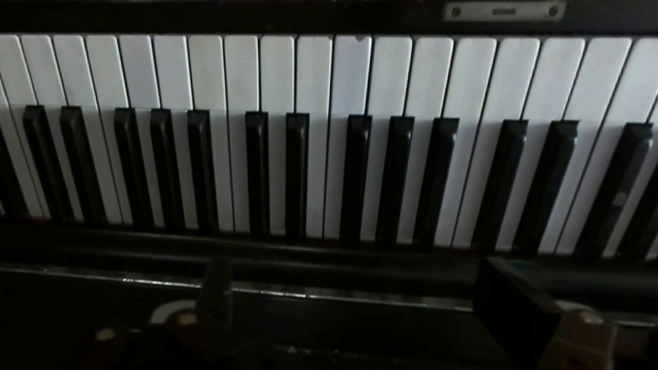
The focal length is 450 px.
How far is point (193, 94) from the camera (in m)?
0.311
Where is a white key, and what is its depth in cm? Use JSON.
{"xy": [561, 51], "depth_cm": 26.2}
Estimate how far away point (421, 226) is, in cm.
33.0
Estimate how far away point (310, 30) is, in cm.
29.6
